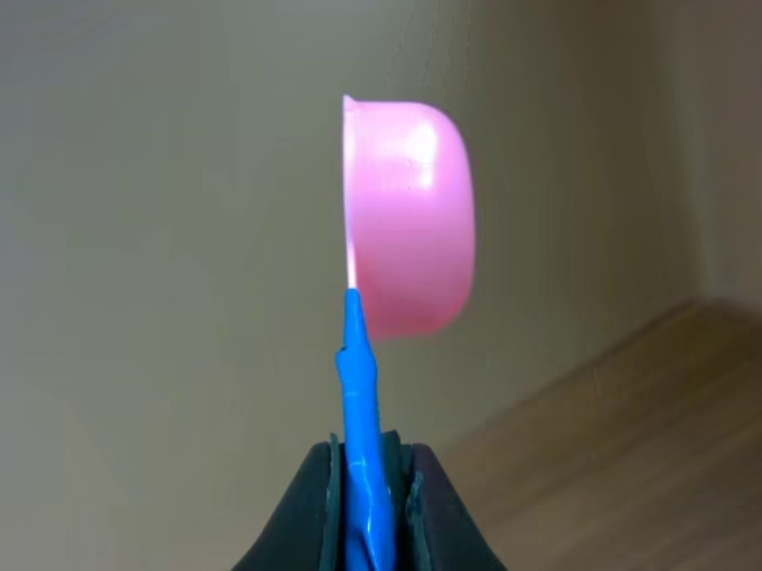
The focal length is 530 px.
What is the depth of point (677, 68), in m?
0.586
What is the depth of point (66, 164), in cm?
45.0
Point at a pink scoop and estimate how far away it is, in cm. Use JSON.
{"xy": [408, 179], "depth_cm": 12.9}
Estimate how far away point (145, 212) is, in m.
0.481
